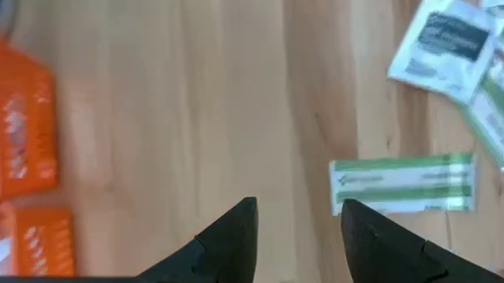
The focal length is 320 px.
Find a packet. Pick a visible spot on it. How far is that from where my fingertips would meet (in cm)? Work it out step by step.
Where the fingertips would meet: pixel (306, 217), depth ≈ 11.0 cm
Packet: pixel (445, 54), depth ≈ 19.1 cm
Forward = object depth - fingertip depth = 19.1 - 11.0 = 8.1 cm
Right of the fingertips ≈ 9.1 cm
Down from the fingertips ≈ -8.3 cm
Straight-line distance = √(forward² + right² + down²) = √(8.1² + 9.1² + (-8.3)²) = 14.7 cm
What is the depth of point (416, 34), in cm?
19.5
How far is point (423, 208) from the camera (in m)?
0.19
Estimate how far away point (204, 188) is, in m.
0.22
